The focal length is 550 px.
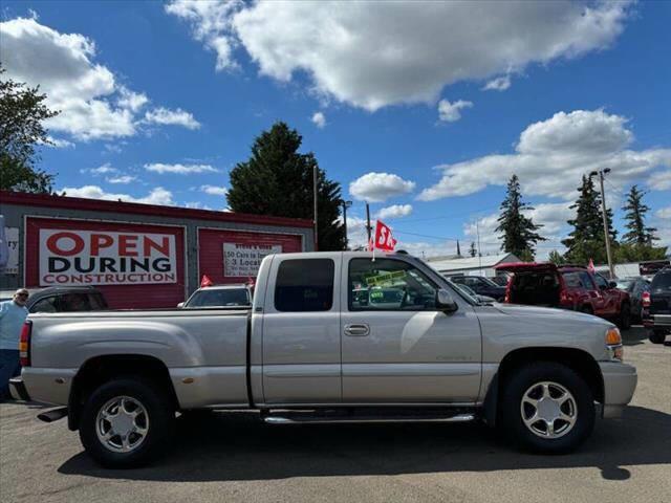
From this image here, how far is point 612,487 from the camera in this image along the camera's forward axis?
4238 mm

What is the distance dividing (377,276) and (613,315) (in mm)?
12243

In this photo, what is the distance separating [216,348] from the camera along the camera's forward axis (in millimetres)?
5035

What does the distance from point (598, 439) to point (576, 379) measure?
0.96 m

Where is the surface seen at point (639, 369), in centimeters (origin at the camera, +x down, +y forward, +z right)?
(199, 932, 512)

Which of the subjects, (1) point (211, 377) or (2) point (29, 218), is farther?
(2) point (29, 218)

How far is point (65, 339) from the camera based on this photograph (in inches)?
201

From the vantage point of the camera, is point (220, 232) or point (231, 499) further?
point (220, 232)

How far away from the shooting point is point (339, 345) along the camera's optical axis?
5.01 m

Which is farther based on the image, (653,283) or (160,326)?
(653,283)

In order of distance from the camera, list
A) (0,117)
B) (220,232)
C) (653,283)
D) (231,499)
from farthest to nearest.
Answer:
(0,117) → (220,232) → (653,283) → (231,499)

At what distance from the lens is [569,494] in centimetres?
414

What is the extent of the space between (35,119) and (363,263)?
42075 millimetres

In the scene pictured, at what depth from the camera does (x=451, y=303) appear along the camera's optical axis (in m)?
4.99

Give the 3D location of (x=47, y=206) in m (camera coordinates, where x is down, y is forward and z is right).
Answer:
(-1.19, 14.70, -7.66)

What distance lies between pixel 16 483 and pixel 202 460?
5.22 ft

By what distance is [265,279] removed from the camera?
528cm

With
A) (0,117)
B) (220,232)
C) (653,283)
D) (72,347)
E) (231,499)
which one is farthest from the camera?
(0,117)

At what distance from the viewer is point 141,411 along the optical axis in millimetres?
5141

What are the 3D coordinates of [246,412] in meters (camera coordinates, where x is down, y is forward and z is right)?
(2.07, 7.11, -1.14)

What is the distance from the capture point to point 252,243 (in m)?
19.8

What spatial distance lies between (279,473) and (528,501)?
6.75 ft

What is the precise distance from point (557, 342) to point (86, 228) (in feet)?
45.4
